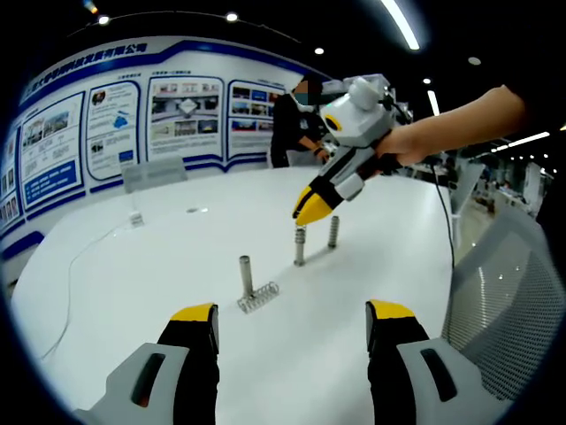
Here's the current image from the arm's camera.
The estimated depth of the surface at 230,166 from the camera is 2.308 meters.
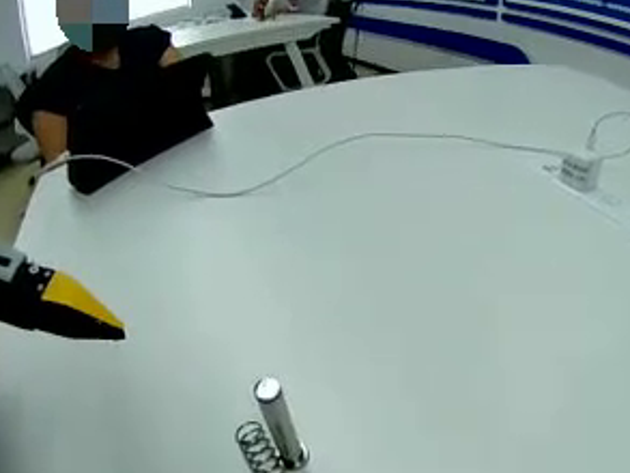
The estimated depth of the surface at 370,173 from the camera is 0.471 meters.
